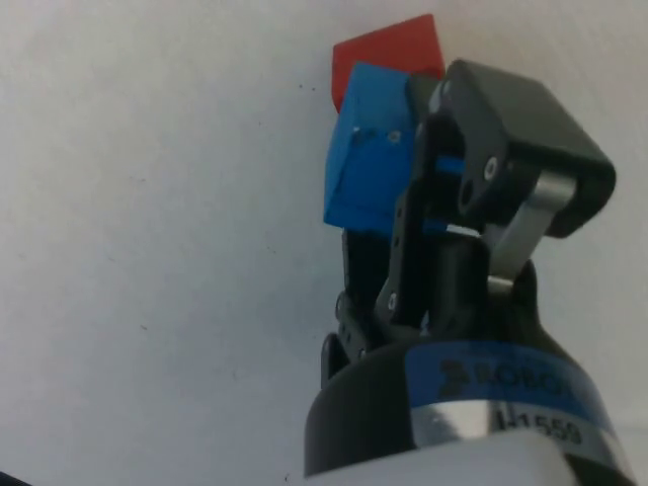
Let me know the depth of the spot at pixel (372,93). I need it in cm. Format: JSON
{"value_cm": 23.4}

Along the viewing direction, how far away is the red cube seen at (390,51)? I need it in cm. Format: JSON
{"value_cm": 27.8}

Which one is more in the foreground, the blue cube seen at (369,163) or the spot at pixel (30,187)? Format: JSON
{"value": "blue cube seen at (369,163)"}

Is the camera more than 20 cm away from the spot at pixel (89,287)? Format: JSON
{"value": true}

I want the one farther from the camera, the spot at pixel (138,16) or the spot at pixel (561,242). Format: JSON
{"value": "spot at pixel (561,242)"}

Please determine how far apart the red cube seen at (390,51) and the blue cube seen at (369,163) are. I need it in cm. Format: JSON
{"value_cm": 7.7}

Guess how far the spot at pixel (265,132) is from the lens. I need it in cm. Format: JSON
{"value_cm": 33.5}

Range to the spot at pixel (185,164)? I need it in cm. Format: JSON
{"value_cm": 35.1}

